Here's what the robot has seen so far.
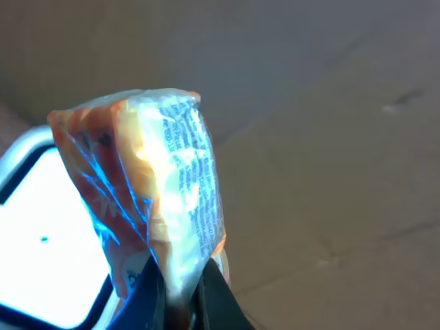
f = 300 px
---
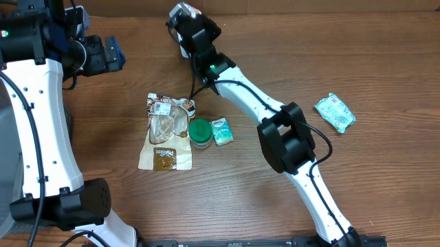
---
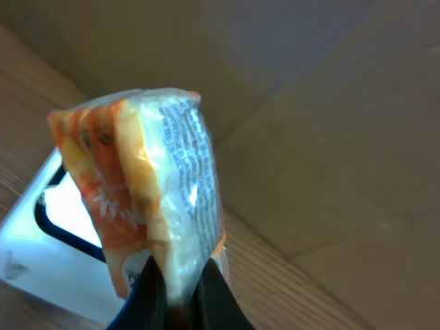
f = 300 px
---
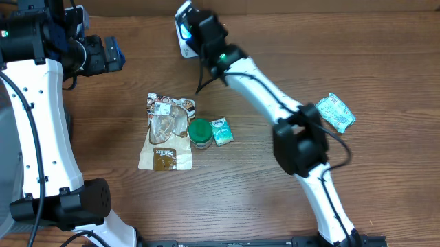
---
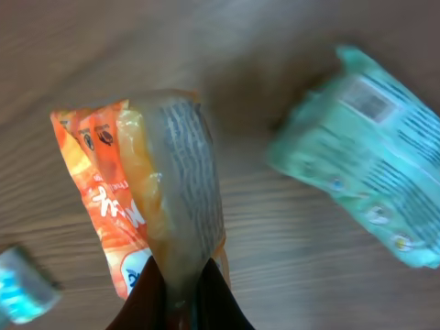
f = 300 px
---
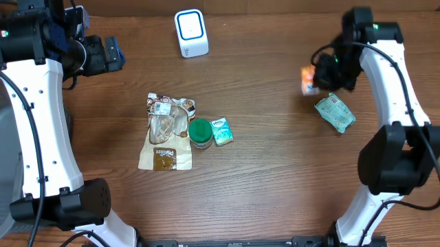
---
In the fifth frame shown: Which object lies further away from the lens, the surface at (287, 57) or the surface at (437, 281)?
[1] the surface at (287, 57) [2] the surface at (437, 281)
[2] the surface at (437, 281)

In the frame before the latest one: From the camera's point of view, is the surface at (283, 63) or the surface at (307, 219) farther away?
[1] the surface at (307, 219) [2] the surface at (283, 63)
[1] the surface at (307, 219)

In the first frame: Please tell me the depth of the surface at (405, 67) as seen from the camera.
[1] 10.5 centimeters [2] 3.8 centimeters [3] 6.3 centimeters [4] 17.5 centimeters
[4] 17.5 centimeters

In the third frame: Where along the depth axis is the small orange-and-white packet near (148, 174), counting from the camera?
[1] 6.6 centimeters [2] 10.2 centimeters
[1] 6.6 centimeters

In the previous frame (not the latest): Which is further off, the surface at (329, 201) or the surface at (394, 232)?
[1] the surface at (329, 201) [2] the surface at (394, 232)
[1] the surface at (329, 201)

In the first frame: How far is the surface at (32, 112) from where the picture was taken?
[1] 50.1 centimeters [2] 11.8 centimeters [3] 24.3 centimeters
[3] 24.3 centimeters

